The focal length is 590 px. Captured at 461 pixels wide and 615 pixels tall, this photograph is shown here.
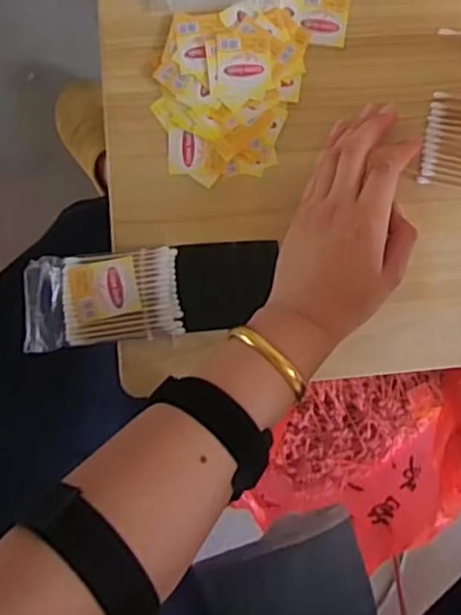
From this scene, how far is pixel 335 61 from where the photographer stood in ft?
1.32

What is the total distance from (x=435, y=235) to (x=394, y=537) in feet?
1.59

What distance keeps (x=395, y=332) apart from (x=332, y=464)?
475 millimetres

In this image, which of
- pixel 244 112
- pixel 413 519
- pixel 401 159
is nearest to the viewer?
pixel 401 159

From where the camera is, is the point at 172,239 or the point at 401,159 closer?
the point at 401,159

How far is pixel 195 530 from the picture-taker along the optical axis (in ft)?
1.13

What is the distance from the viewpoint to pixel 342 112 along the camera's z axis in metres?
0.41

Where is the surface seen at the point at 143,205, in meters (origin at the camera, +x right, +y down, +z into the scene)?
(-0.060, -0.079, 0.447)

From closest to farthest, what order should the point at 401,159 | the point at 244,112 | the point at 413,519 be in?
the point at 401,159
the point at 244,112
the point at 413,519

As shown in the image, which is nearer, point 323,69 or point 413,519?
point 323,69

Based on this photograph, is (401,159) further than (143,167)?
No

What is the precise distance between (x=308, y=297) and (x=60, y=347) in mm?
185

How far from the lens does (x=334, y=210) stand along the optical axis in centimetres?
38.0

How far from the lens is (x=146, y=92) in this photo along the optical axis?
432 millimetres

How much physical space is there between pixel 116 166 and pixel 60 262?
0.08 meters

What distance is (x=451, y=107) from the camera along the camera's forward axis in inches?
15.31

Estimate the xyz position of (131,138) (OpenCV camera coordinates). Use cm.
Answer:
(-7.0, -12.7, 44.0)

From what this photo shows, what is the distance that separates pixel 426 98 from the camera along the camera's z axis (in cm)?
39.3

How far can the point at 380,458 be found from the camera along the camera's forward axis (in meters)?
0.85

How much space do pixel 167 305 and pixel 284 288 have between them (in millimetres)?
90

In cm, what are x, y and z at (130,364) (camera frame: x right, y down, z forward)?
(-6.6, 3.3, 47.2)

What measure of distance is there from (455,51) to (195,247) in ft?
0.79

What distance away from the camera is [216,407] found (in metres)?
0.36
